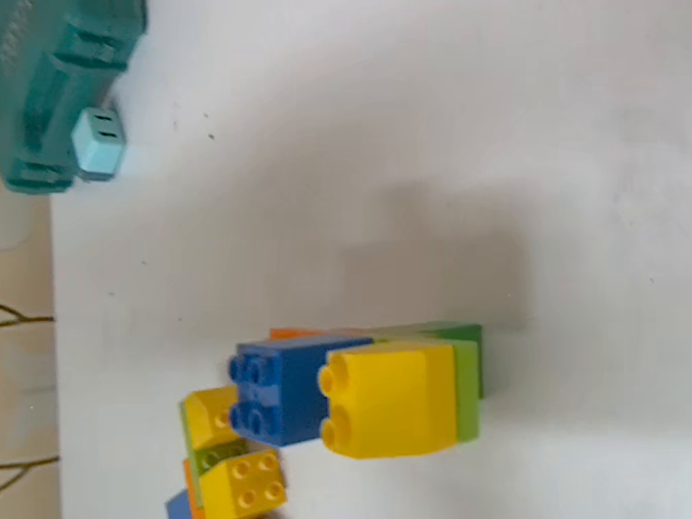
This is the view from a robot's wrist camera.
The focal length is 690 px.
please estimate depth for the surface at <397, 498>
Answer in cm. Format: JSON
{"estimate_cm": 34.4}
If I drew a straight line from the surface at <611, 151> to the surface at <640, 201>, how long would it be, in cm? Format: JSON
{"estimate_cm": 2.2}
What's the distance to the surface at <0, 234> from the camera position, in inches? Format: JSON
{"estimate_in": 34.5}
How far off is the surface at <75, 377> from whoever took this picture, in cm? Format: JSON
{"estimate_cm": 70.6}
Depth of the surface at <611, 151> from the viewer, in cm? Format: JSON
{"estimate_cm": 24.2}
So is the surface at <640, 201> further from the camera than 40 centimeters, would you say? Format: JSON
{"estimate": false}
